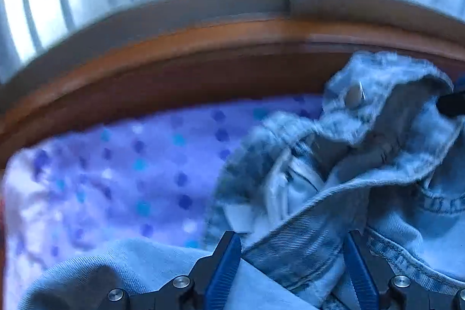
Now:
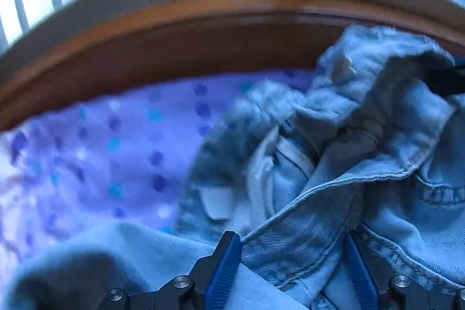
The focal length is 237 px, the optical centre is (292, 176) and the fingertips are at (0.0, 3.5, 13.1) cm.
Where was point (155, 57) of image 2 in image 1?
[175, 85]
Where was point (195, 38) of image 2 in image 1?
[209, 68]
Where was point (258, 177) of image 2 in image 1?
[273, 191]
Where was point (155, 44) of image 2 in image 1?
[174, 73]
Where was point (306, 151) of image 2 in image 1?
[316, 168]
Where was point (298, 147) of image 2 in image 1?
[309, 165]
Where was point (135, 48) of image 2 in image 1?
[155, 76]
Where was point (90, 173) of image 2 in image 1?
[116, 191]
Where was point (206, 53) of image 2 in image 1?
[221, 82]
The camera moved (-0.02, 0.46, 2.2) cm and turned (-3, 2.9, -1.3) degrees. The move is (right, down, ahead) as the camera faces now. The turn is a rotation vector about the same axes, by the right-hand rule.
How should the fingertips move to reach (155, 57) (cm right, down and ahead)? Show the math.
Same point in image 1: (175, 85)
Lens distortion: too large to triangulate
Estimated depth ~ 16.6 cm
Right of the camera ~ -12.2 cm
Down from the camera ~ -10.6 cm
From the fingertips = (right, down, depth) - fingertips = (-12.2, -10.6, 16.6) - (0.0, 3.5, 13.1) = (-12.2, -14.1, 3.5) cm
Between the fingers? no
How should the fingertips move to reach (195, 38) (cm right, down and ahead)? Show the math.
Same point in image 1: (209, 68)
Lens distortion: too large to triangulate
Estimated depth ~ 16.6 cm
Right of the camera ~ -8.3 cm
Down from the camera ~ -11.8 cm
From the fingertips = (right, down, depth) - fingertips = (-8.3, -11.8, 16.6) - (0.0, 3.5, 13.1) = (-8.3, -15.3, 3.5) cm
Between the fingers? no
